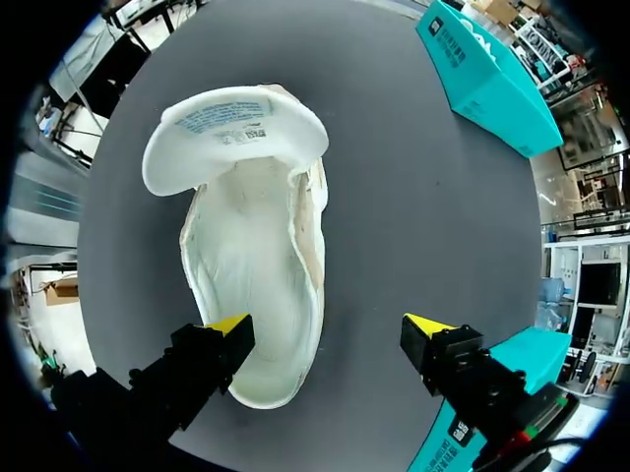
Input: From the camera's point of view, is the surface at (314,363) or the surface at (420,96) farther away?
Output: The surface at (420,96).
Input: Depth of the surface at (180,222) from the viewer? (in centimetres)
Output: Roughly 19.2 cm.
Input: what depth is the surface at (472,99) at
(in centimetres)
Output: Roughly 22.2 cm.
